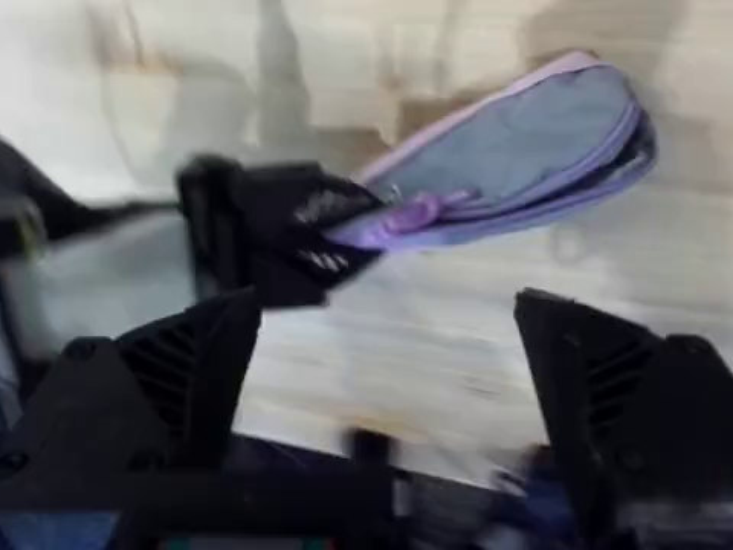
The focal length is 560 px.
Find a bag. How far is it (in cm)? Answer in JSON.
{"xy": [547, 147], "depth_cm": 30.6}
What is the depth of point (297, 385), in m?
0.53
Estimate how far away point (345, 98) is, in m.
0.40
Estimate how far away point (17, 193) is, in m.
0.23
